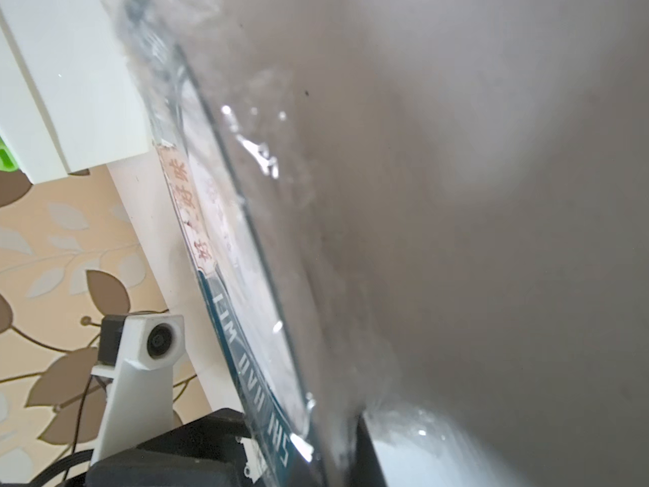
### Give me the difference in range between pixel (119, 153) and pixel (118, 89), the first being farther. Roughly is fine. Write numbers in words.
Four centimetres.

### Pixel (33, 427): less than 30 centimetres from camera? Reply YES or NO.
NO.

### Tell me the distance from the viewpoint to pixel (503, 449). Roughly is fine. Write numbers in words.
Eight centimetres.

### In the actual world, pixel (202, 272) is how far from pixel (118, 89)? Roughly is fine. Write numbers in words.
Twelve centimetres.

